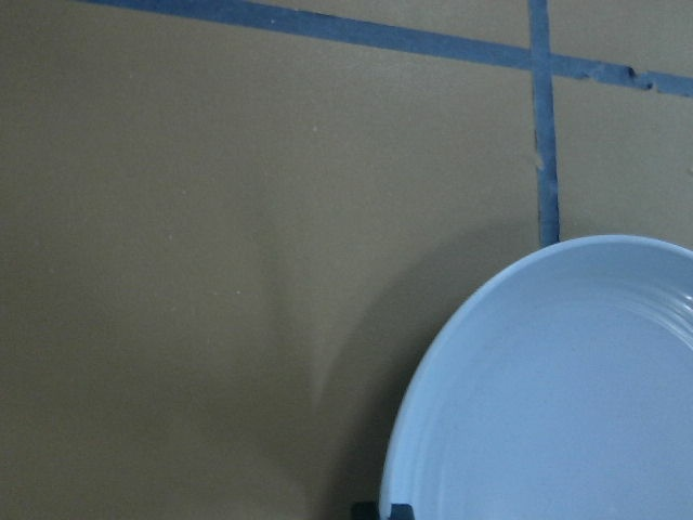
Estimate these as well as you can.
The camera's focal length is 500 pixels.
the point at (394, 406) depth beyond the point at (38, 246) (mm) = 26
the point at (425, 463) depth beyond the point at (63, 371) (mm) = 23
the point at (489, 349) depth beyond the point at (51, 354) (mm) = 34
distance from camera to the point at (259, 367) (mm) = 168
d(the point at (51, 354), the point at (425, 463)) (mm) = 126
